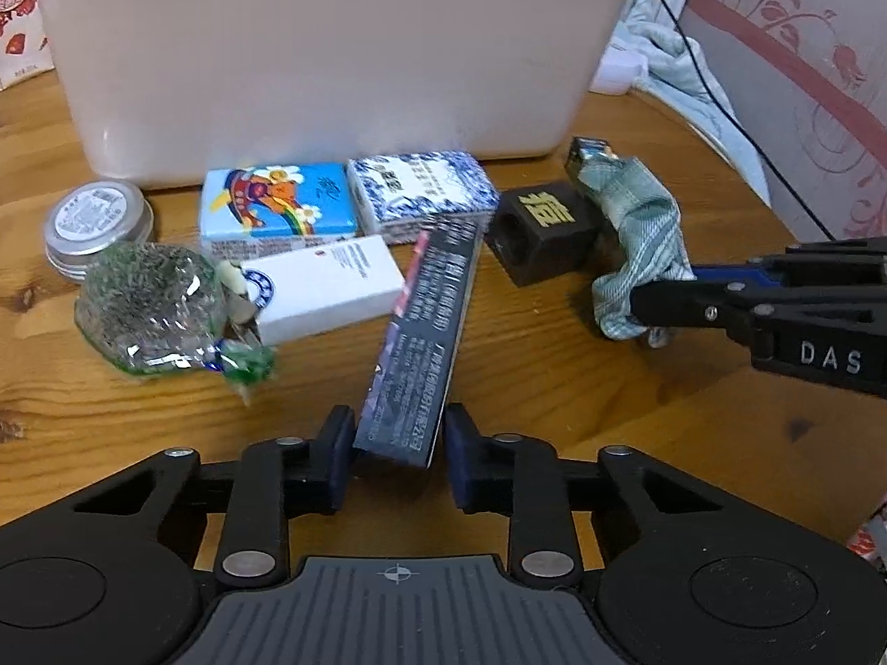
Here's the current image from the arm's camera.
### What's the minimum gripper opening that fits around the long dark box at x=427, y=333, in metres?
Something like 0.024m.

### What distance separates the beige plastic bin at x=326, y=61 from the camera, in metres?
Close to 0.185m.

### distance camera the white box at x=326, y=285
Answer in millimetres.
Close to 187mm.

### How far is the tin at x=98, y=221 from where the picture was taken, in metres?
About 0.186m from the camera.

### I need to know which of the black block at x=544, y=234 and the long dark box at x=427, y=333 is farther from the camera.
The black block sits farther back.

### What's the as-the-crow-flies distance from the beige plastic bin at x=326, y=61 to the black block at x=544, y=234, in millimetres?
Looks like 111mm.

